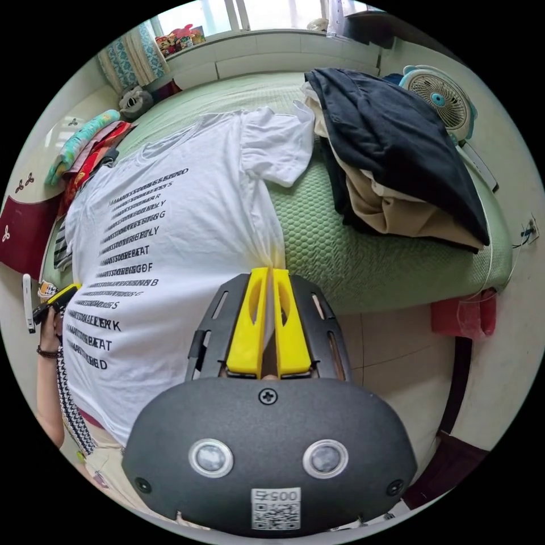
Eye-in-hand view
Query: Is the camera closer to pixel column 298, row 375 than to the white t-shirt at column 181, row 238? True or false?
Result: true
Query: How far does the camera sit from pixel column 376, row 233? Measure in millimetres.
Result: around 166 mm
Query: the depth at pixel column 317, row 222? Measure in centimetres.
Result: around 18.1 cm
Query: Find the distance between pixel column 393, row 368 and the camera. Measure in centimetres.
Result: around 55.7 cm
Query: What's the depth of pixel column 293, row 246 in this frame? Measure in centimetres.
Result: around 18.3 cm
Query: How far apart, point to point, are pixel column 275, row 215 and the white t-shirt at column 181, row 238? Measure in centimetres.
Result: around 13.0 cm
